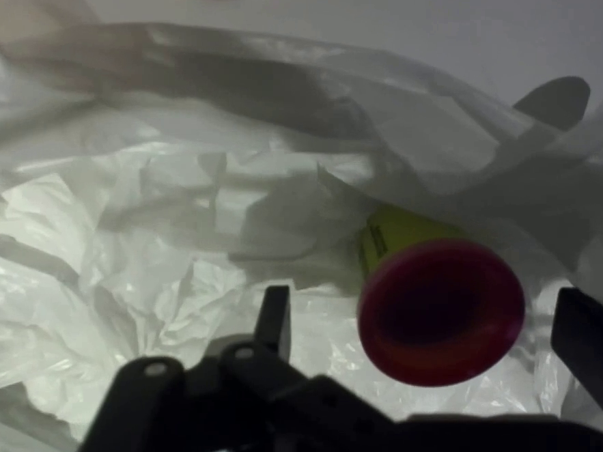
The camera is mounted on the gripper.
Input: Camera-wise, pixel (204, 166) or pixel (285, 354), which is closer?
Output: Pixel (285, 354).
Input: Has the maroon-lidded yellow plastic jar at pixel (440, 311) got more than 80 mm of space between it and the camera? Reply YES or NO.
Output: YES.
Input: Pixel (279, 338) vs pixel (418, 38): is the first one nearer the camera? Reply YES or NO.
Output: YES.
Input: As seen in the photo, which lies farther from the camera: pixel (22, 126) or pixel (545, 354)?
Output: Pixel (545, 354).
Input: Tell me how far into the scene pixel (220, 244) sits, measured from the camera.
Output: 176 mm.
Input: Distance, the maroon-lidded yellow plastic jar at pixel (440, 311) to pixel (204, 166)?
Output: 91 mm.
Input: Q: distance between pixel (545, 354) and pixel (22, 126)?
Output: 215 mm.
